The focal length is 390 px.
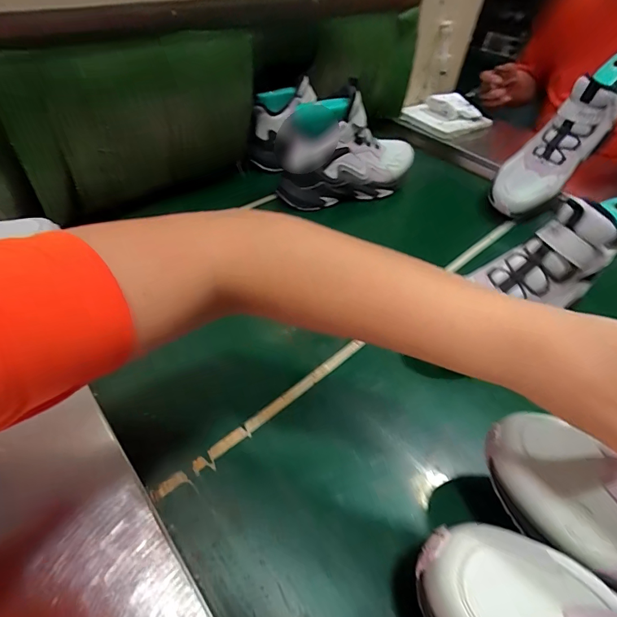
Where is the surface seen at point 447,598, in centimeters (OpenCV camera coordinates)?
(8.2, 17.4, 23.4)

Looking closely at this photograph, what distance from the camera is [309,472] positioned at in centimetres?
36.4

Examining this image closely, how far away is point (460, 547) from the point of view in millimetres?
246

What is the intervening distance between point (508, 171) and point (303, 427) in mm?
578

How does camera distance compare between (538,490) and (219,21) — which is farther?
(219,21)

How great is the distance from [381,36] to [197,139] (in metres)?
0.398

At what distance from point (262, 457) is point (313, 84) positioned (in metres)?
0.644

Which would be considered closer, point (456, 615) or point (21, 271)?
point (21, 271)

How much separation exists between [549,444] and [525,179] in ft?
1.681

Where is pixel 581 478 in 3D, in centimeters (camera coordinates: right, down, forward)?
(19.0, 12.0, 28.0)

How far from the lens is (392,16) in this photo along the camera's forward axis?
2.291ft

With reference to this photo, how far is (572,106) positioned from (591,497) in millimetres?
587

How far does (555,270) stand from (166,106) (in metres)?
0.531

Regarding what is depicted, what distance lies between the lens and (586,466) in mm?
284

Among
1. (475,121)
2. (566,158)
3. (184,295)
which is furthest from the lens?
(475,121)

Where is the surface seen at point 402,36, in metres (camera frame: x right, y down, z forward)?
(0.175, -0.516, 0.749)

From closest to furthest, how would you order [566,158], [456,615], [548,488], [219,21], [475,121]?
[456,615] < [548,488] < [219,21] < [566,158] < [475,121]

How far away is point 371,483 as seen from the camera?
0.365 meters

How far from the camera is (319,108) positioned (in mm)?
624

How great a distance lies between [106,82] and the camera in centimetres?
44.3

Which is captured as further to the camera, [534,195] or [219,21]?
[534,195]

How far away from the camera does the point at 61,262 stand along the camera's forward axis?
17.5 centimetres

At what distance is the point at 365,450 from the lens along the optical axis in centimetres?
38.5
